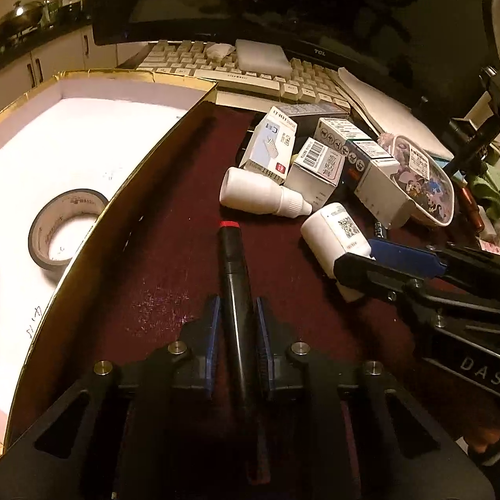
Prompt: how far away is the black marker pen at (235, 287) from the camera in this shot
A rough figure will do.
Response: That's 12 cm.

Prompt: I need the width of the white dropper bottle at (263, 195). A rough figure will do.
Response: About 2 cm.

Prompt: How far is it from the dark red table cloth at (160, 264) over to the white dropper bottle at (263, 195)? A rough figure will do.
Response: They're about 7 cm apart.

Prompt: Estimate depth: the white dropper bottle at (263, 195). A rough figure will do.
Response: Somewhere near 15 cm.

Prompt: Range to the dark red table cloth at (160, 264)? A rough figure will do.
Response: That's 13 cm.

